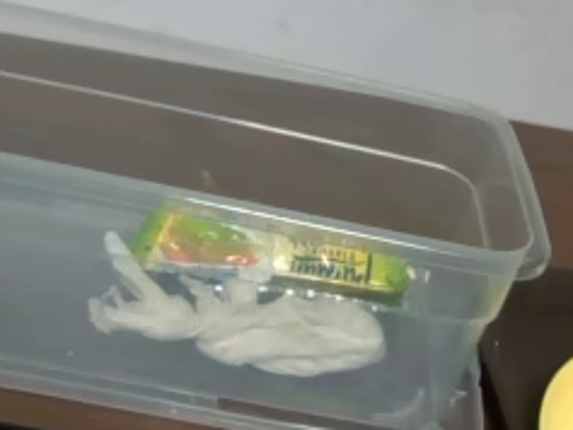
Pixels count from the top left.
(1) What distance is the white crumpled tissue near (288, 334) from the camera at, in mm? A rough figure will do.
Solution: approximately 296 mm
